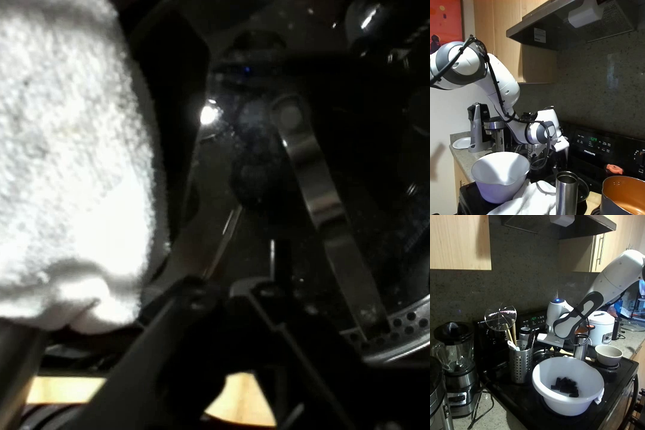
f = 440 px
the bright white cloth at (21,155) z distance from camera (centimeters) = 12.1
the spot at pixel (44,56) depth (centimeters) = 10.5
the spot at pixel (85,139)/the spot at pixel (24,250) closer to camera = spot at pixel (85,139)
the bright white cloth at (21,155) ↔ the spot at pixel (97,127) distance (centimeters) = 2.0
